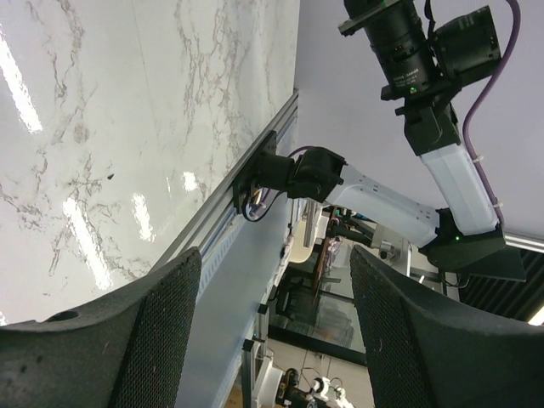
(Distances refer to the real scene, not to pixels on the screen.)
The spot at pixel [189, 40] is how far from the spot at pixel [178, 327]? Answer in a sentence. A straight line from the spot at pixel [178, 327] to the spot at pixel [189, 40] would be 29.4cm long.
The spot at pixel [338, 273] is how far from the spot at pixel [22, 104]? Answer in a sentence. A straight line from the spot at pixel [22, 104] to the spot at pixel [338, 273] would be 426.6cm long.
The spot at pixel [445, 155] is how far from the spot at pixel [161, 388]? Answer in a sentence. A straight line from the spot at pixel [161, 388] to the spot at pixel [445, 155] would be 45.3cm long.
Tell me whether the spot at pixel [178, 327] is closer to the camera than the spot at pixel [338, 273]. Yep.
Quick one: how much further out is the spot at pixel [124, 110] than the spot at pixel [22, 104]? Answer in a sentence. The depth of the spot at pixel [124, 110] minus the depth of the spot at pixel [22, 104] comes out to 7.6cm.
